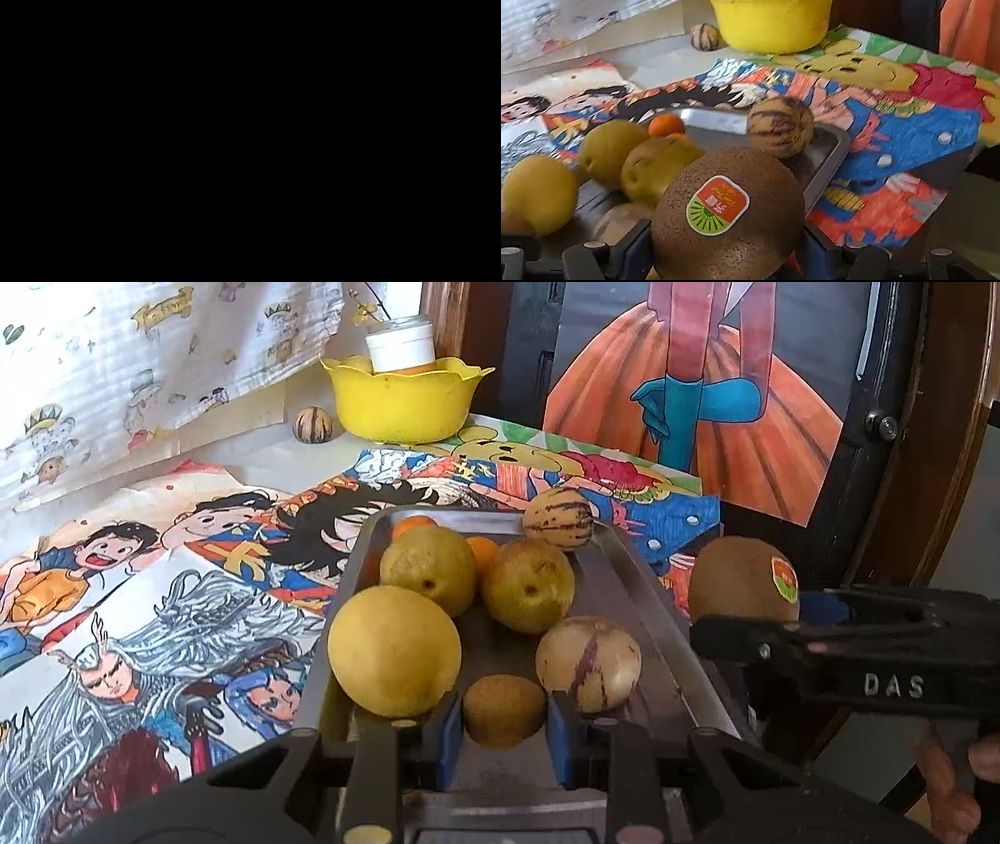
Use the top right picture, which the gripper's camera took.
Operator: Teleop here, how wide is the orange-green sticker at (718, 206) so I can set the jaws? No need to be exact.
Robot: around 2 cm
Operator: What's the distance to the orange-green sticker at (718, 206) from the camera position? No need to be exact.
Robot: around 12 cm
